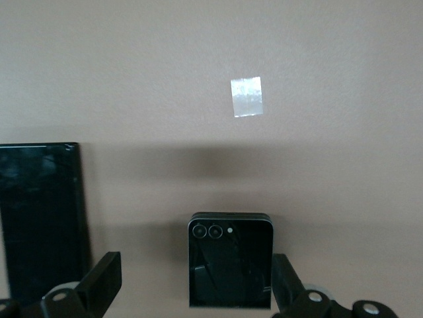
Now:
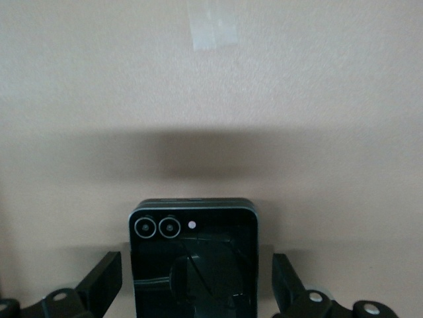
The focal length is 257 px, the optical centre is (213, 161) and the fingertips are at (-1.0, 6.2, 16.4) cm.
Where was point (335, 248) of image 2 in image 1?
[329, 240]
